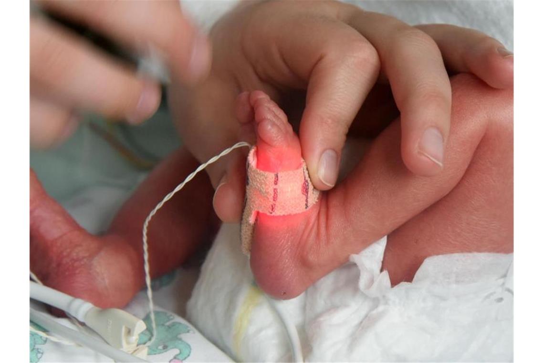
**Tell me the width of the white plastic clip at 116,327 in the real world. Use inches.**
0.5 inches

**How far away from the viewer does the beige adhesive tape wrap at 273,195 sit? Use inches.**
12.4 inches

